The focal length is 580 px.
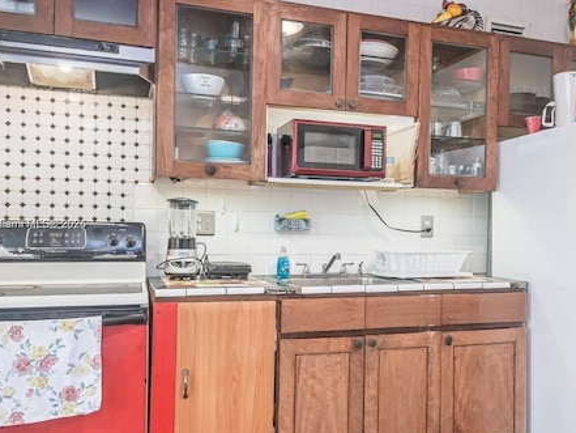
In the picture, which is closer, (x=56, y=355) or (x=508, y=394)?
(x=56, y=355)

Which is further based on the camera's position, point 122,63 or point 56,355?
point 122,63

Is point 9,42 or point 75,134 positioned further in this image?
point 75,134

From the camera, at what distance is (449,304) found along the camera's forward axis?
2520 mm

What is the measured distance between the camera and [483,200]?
325 cm

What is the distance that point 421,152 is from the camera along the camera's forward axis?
108 inches

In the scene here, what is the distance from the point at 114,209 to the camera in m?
2.73

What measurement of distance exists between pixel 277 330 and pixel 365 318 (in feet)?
1.24

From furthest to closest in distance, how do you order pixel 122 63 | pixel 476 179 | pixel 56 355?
pixel 476 179 → pixel 122 63 → pixel 56 355

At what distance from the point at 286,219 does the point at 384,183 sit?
0.52 metres

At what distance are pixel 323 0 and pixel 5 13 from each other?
1482mm

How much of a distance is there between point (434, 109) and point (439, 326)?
1065 mm

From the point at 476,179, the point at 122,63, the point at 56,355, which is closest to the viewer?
the point at 56,355

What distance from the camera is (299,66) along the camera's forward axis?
2640 mm

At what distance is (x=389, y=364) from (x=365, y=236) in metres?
0.81

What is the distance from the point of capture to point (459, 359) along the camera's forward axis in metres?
2.51

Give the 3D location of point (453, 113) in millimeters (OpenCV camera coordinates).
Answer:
(840, -523, 2869)

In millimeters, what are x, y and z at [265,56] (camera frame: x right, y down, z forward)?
(-94, -699, 2559)

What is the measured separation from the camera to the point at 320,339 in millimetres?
2347

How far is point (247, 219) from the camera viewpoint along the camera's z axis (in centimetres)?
288

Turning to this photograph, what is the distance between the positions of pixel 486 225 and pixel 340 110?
121 cm

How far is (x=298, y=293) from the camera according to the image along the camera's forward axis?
7.69 feet

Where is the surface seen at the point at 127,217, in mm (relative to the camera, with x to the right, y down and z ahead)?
(-738, 7, 2739)
